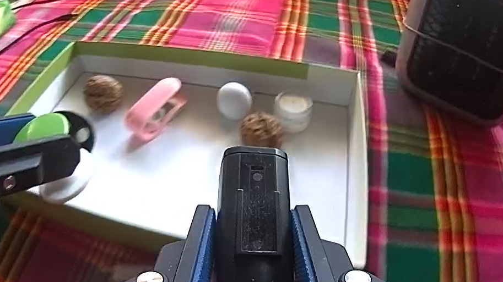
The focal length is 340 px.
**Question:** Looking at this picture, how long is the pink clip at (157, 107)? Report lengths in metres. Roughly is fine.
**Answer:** ~0.05 metres.

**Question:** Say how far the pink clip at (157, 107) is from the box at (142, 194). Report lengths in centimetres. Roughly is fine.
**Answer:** ~6 centimetres.

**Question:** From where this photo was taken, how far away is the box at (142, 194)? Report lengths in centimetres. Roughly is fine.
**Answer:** ~20 centimetres.

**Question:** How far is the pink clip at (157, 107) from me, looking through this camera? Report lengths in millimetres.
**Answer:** ~224 millimetres.

